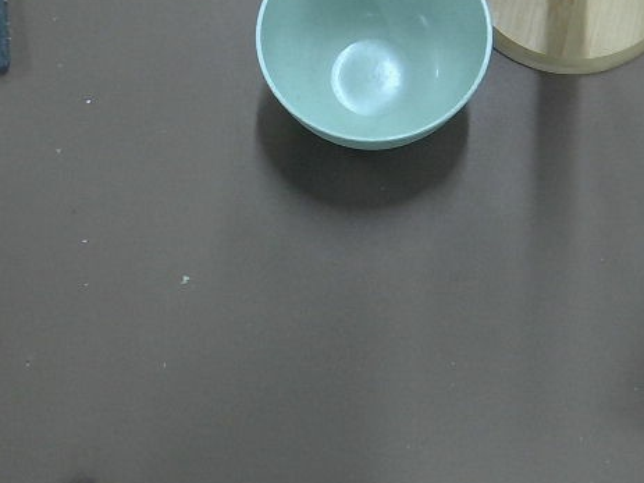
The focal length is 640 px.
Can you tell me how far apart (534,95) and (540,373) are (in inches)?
6.93

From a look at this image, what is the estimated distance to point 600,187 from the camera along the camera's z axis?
1.290ft

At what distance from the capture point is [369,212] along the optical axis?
15.74 inches

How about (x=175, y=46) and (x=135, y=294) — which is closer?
(x=135, y=294)

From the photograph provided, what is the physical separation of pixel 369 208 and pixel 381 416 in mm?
126

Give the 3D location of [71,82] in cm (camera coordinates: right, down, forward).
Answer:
(-16.6, -10.5, 43.4)

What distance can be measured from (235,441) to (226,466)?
15 mm

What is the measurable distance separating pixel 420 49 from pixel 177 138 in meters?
0.166

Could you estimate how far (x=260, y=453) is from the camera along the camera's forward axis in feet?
1.220

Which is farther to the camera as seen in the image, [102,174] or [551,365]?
[102,174]

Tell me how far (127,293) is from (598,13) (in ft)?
1.138

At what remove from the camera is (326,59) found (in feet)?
1.349

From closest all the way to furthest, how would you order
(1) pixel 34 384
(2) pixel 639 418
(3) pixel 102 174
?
(2) pixel 639 418 < (1) pixel 34 384 < (3) pixel 102 174

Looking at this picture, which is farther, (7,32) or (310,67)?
(7,32)

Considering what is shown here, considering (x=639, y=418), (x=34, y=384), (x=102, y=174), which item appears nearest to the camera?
(x=639, y=418)

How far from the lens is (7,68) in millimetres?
438

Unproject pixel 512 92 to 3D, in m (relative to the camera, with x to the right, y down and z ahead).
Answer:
(0.123, -0.096, 0.411)

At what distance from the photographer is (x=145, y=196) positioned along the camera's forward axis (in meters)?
0.412

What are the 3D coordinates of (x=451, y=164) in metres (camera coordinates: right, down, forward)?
(0.082, -0.048, 0.403)

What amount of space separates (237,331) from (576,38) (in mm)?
283

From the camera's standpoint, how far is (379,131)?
15.56 inches

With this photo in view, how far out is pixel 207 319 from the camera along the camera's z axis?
392 millimetres

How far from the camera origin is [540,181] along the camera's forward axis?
1.302 ft
